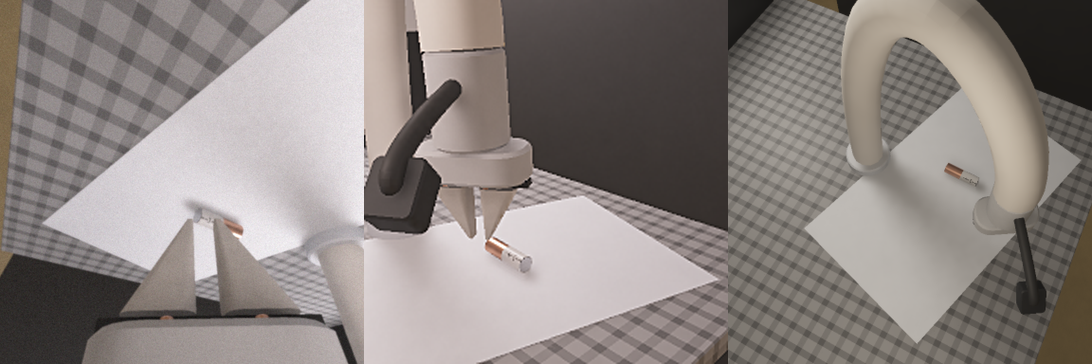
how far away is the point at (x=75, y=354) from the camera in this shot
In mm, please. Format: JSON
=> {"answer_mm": 565}
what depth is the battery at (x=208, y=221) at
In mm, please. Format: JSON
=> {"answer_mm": 298}
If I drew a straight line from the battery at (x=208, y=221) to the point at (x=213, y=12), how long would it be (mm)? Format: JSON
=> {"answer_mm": 217}
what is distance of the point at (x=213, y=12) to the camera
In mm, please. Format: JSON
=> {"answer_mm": 157}
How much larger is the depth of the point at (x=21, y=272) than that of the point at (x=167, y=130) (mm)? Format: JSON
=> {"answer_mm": 383}
